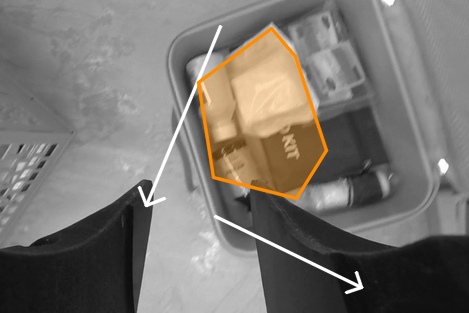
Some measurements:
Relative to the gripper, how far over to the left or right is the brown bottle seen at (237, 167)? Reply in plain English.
I'd say 3.9 cm to the right.
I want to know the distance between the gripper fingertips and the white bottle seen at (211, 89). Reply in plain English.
About 20.9 cm from the white bottle seen at (211, 89).
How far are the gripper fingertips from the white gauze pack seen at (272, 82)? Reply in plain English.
Around 21.4 cm, I'd say.
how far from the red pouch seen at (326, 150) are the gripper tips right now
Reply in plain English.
My estimate: 23.9 cm.
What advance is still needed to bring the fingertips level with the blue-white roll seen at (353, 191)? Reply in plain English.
Around 9.2 cm forward.
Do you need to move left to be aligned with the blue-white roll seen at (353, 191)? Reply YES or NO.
NO.
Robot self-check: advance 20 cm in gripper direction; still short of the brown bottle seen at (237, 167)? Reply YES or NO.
NO.
